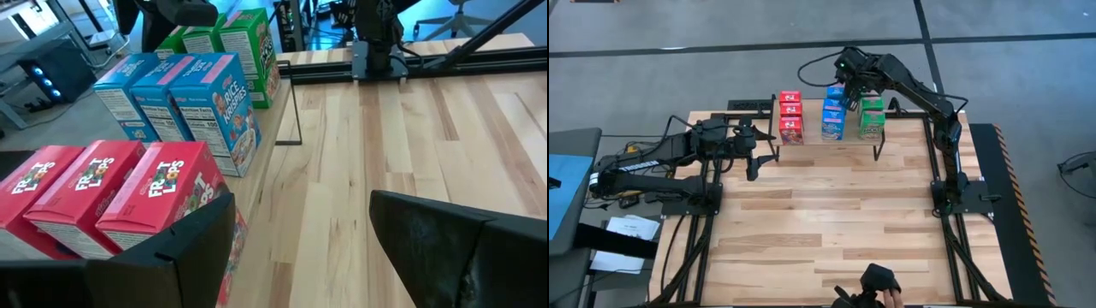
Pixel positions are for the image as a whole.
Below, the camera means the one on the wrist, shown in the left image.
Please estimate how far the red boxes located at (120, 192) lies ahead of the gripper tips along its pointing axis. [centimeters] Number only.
5.3
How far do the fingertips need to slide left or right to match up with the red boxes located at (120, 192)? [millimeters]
left: 105
